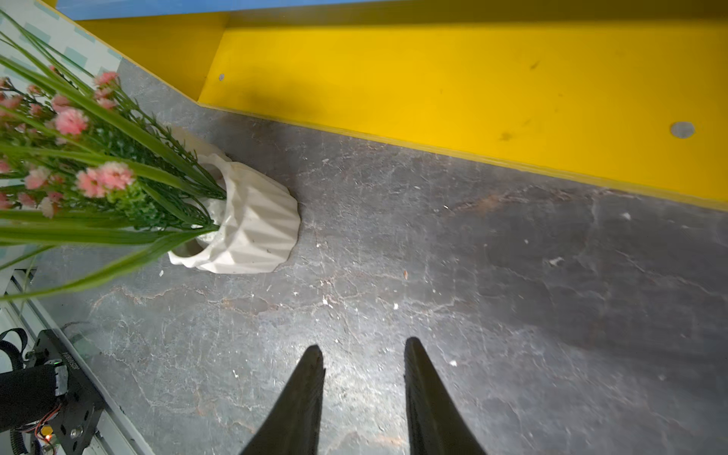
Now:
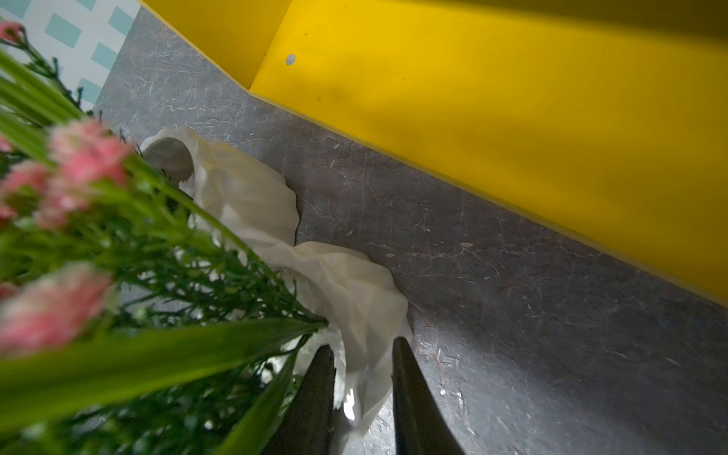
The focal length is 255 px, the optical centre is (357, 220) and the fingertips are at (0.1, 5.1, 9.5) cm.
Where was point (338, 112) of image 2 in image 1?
[253, 102]
